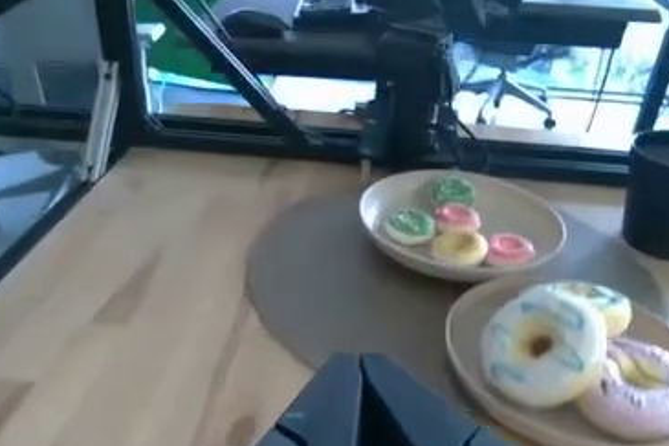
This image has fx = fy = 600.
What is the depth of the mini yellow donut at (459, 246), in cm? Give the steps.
Physical span ≈ 5.0 cm
Edge pixels: (431, 248), (486, 248)
Span in pixels = 486 - 431 = 55 px
Depth = focal length * physical span / span in pixels = 600 * 5.0 / 55 = 54.5 cm
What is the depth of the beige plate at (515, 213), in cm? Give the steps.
Physical span ≈ 19.7 cm
Edge pixels: (362, 219), (565, 235)
Span in pixels = sqrt((565 - 362)^2 + (235 - 219)^2) = 204 px
Depth = focal length * physical span / span in pixels = 600 * 19.7 / 204 = 57.9 cm
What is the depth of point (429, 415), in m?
0.078
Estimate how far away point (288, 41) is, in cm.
101.1
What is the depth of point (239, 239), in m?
0.603
